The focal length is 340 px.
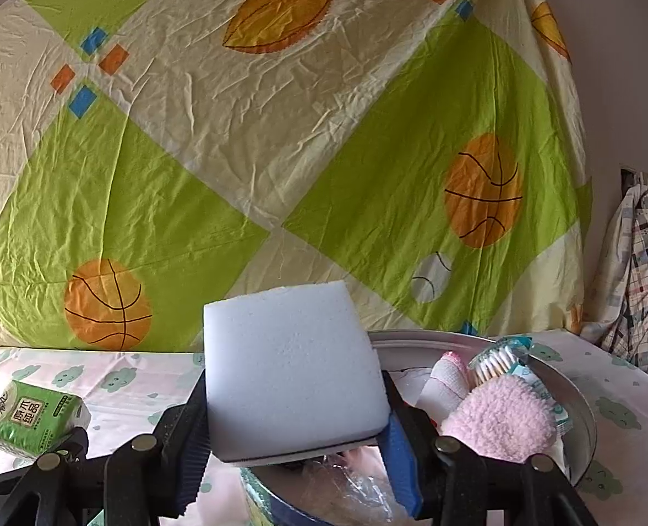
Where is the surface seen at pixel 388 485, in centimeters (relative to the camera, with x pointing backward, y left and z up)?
(-16.5, -4.1, -12.9)

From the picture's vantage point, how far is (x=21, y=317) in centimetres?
38.2

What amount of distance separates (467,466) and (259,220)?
0.377 metres

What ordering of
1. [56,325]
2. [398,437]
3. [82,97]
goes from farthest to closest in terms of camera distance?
[56,325] → [82,97] → [398,437]

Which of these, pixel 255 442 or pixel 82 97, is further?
pixel 82 97

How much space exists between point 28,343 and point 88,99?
0.414 metres

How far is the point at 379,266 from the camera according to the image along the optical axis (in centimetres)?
45.5

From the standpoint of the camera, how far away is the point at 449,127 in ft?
1.399

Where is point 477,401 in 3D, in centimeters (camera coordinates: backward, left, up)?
(-20.2, -10.8, -9.2)

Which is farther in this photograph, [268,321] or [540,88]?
[540,88]

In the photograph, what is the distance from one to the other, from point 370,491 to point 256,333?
137 mm

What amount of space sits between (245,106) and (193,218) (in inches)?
6.05

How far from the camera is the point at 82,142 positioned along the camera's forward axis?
1.148 feet

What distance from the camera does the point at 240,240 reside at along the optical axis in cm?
41.0

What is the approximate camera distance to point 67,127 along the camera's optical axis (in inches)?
13.48

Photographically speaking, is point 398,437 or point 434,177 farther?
point 434,177

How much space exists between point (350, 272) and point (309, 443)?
378 millimetres

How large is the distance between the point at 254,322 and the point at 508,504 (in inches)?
3.60

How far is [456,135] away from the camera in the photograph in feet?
1.404

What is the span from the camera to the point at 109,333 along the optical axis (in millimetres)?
417

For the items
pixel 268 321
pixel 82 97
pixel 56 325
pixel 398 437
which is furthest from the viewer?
pixel 56 325

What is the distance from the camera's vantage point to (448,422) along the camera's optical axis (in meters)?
0.202

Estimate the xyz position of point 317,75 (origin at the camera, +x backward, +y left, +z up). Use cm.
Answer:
(-38.0, 0.3, 23.7)
